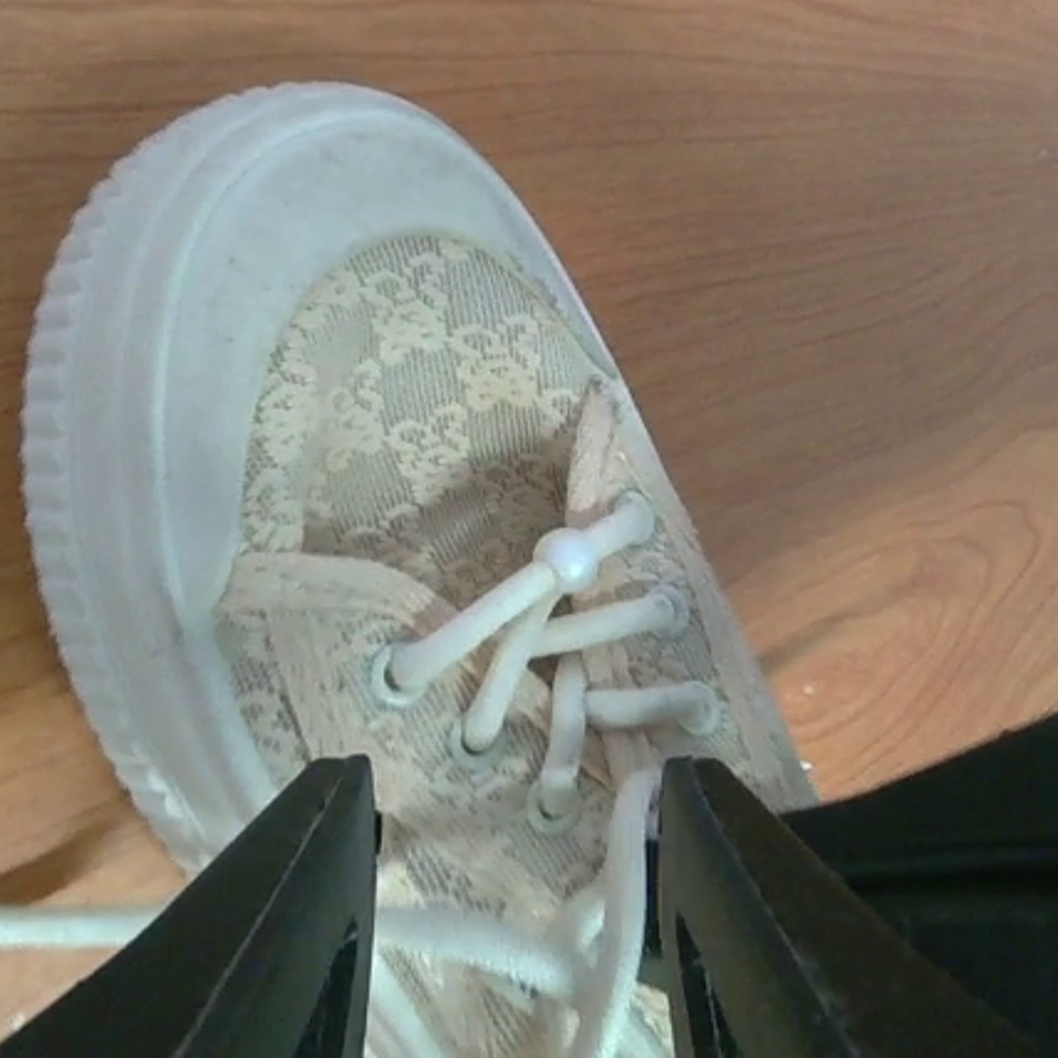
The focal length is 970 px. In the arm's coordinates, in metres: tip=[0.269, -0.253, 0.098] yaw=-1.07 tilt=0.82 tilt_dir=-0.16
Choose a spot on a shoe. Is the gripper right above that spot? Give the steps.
Shoe: pixel (355, 506)
Going straight down, the gripper lands at: (242, 745)
Offset right in the image ≈ 0.005 m
Offset up in the image ≈ 0.037 m
Image right, in the arm's axes = (cos(yaw), sin(yaw)) = (cos(-1.07), sin(-1.07)) = (0.480, -0.877)
Image up, in the arm's axes = (-sin(yaw), cos(yaw)) = (0.877, 0.480)
Move = offset right × image right + offset up × image up = 0.005 × (0.480, -0.877) + 0.037 × (0.877, 0.480) = (0.035, 0.013) m
Goal = tip + move = (0.269, -0.253) + (0.035, 0.013) = (0.304, -0.240) m
Length of the move = √(0.035² + 0.013²) = 0.037 m
Lined up (within 0.02 m)? 0.037 ≥ 0.02, so no
